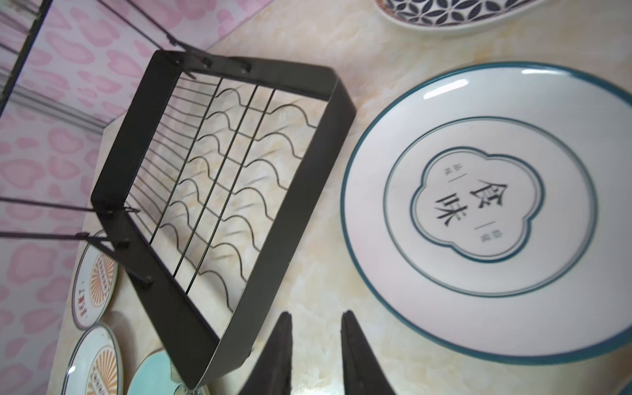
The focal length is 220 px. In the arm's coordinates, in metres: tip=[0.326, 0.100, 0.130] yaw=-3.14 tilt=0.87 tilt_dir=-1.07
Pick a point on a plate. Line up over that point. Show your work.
Plate: pixel (488, 217)
Going straight down, the gripper lands at: (375, 297)
Offset right in the picture ≈ 0.085 m
Offset up in the picture ≈ 0.057 m
Picture right, in the arm's axes = (cos(yaw), sin(yaw)) = (cos(-3.14), sin(-3.14)) = (-1.000, -0.002)
Picture up, in the arm's axes = (-sin(yaw), cos(yaw)) = (0.002, -1.000)
Move = offset right * picture right + offset up * picture up = 0.085 * (-1.000, -0.002) + 0.057 * (0.002, -1.000) = (-0.085, -0.057) m
New position = tip + move = (0.326, 0.100) + (-0.085, -0.057) = (0.241, 0.043) m
Distance to move = sqrt((-0.085)^2 + (-0.057)^2) = 0.102 m
Lined up already (within 0.02 m)? 0.102 >= 0.02, so no
